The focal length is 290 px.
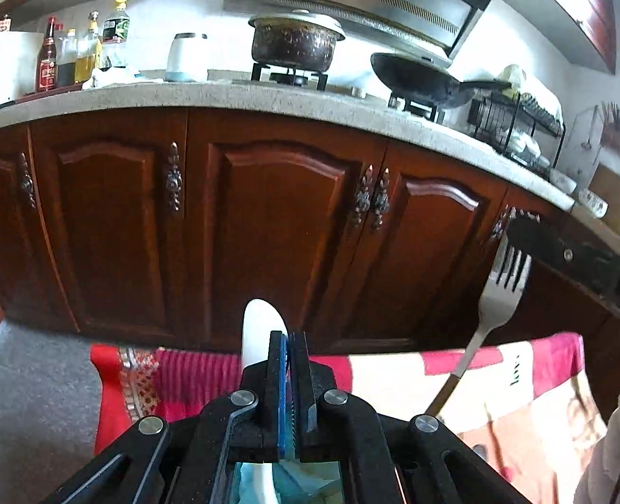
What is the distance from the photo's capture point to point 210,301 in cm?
73.7

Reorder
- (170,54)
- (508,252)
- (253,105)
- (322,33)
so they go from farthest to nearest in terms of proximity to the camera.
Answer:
1. (322,33)
2. (170,54)
3. (253,105)
4. (508,252)

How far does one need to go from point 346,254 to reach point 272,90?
0.416m

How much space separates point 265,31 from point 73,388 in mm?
1161

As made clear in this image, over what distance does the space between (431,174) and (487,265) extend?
15.98 inches

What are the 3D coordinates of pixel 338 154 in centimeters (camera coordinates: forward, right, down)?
(57.3, 6.0, -19.8)

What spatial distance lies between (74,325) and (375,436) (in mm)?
1028

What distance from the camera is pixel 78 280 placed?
62.5 centimetres

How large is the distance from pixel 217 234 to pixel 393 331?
63.6 cm

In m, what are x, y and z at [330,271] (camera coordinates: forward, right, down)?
(0.739, 0.052, 0.049)

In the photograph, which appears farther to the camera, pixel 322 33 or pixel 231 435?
pixel 322 33

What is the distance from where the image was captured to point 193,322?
770mm

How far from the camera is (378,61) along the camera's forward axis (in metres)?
0.722

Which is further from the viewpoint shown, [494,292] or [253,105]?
[253,105]

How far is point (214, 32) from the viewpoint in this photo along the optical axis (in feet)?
2.627

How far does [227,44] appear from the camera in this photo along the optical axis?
33.08 inches

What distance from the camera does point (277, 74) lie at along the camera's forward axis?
69.9 centimetres

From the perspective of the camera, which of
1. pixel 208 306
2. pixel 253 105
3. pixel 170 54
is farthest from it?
pixel 208 306

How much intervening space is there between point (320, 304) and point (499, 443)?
585 millimetres

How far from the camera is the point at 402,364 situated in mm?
309

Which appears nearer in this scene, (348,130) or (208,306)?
(348,130)

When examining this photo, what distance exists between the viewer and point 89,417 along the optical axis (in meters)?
0.569

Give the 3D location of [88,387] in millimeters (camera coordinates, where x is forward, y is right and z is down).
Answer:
(645, -684, 416)
